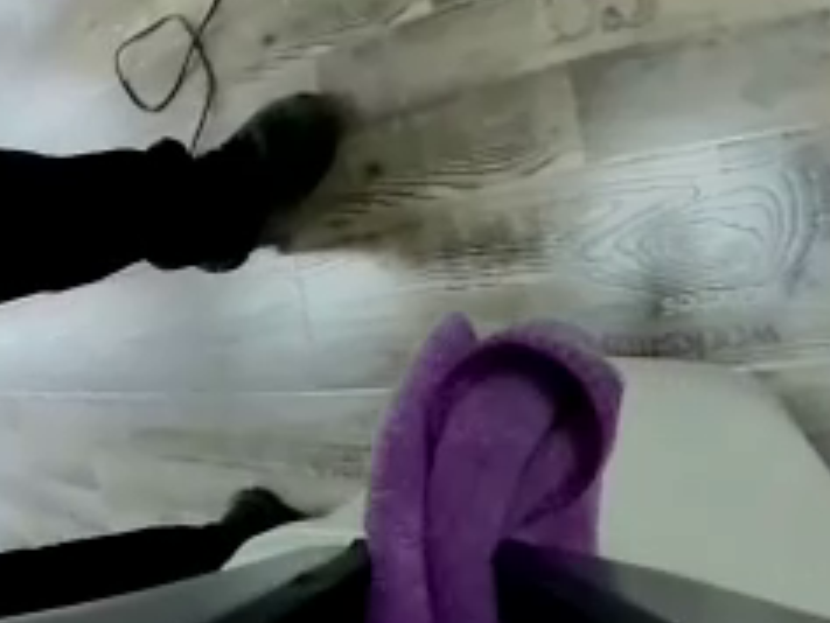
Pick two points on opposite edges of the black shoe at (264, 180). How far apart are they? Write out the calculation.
True span: about 9.9 cm
Edges: (229, 145), (291, 207)
Span in the image = sqrt((291 - 229)^2 + (207 - 145)^2) = 88 px
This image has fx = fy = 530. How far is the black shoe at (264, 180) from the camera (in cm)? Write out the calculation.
Distance = focal length * true span / span in the image = 530 * 9.9 / 88 = 59.6 cm
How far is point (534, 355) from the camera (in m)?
0.11
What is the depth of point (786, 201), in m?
0.41
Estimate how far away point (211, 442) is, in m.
0.73
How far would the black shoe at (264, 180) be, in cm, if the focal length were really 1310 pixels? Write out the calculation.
Distance = focal length * true span / span in the image = 1310 * 9.9 / 88 = 147.4 cm
